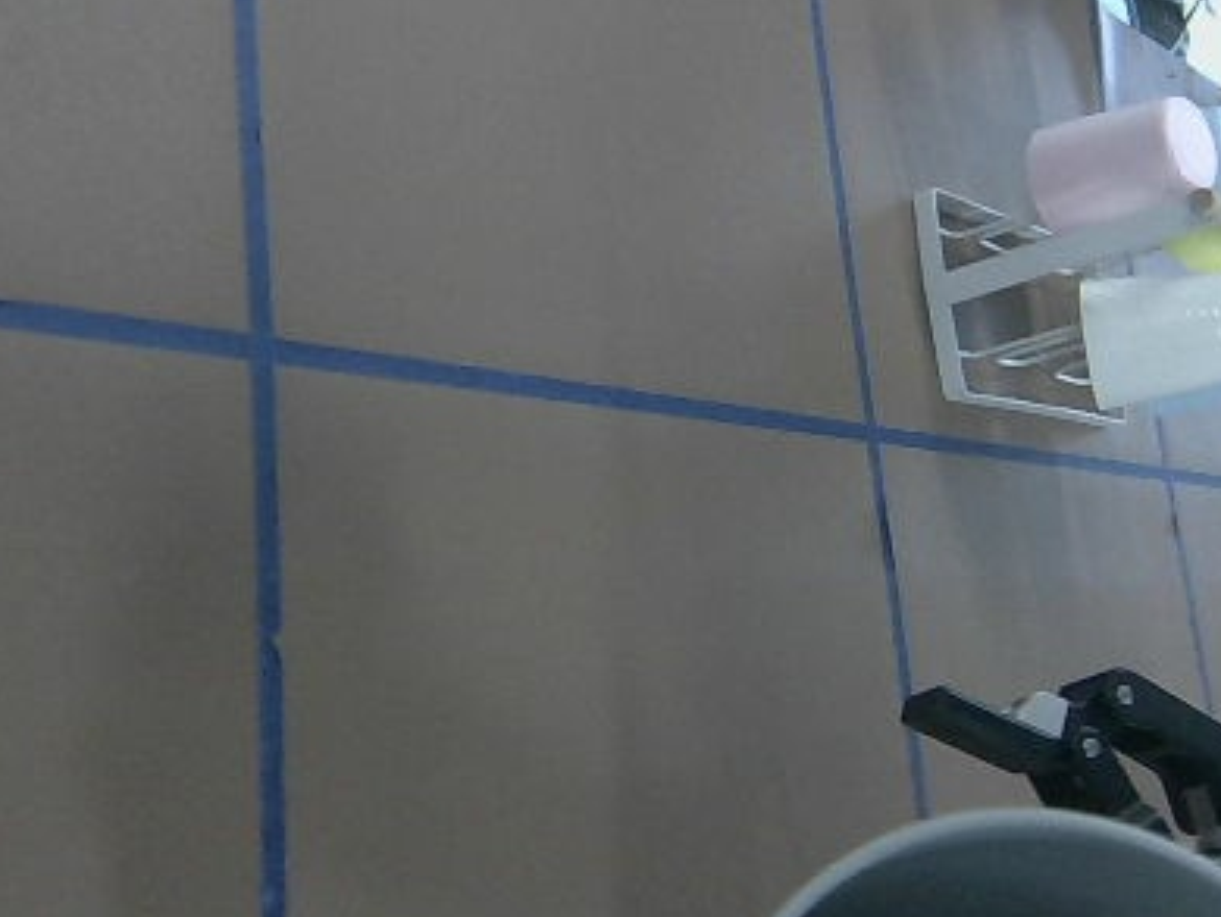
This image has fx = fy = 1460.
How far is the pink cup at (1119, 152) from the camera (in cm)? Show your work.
Actual size ≈ 5.9 cm
Opposite edges: (1110, 110), (1133, 211)
Apparent size = √((1133 − 1110)² + (211 − 110)²) = 104 px
Distance = focal length × actual size / apparent size = 1460 × 5.9 / 104 = 82.8 cm
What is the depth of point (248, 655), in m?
0.482
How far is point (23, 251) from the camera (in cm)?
45.7
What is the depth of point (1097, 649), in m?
0.940
